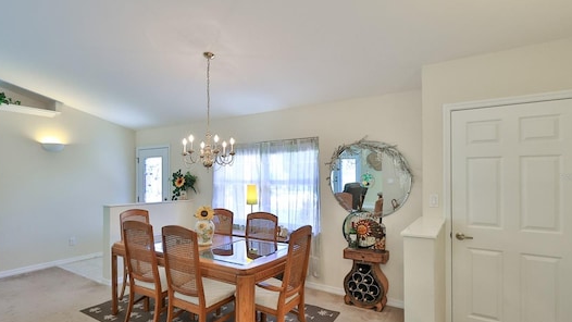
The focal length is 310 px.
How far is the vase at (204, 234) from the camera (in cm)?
308.8
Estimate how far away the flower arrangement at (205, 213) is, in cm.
313.7
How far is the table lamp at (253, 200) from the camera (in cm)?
390.4
